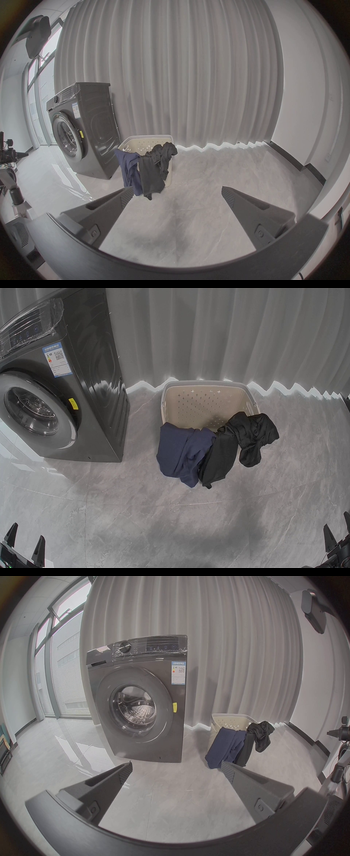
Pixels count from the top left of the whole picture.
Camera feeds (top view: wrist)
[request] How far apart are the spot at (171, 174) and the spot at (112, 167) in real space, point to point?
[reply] 0.588 metres
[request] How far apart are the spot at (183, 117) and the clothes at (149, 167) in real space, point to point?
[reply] 0.704 metres
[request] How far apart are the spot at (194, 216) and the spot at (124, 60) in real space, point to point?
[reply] 1.522 metres
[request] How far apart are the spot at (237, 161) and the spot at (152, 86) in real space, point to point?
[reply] 1.218 metres
